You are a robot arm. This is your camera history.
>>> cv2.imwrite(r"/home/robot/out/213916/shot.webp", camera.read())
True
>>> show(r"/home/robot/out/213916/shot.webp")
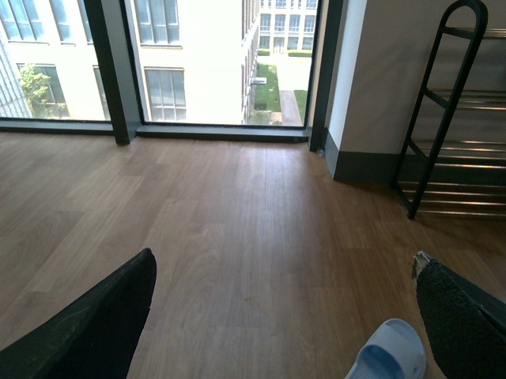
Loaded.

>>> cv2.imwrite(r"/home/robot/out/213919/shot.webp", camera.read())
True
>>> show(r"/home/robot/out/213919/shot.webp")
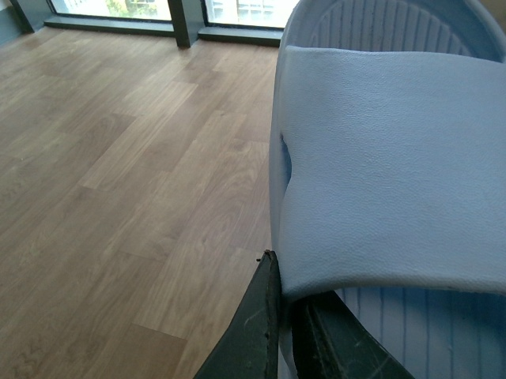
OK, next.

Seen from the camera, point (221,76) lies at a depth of 1.2 metres.
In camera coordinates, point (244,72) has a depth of 1.2 metres.
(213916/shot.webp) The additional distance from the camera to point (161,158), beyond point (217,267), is 0.5 metres.
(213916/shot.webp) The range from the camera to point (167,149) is 1.4 metres.
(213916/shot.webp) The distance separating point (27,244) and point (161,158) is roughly 0.6 metres.
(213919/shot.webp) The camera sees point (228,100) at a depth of 1.0 metres.
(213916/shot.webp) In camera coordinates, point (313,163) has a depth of 1.3 metres.
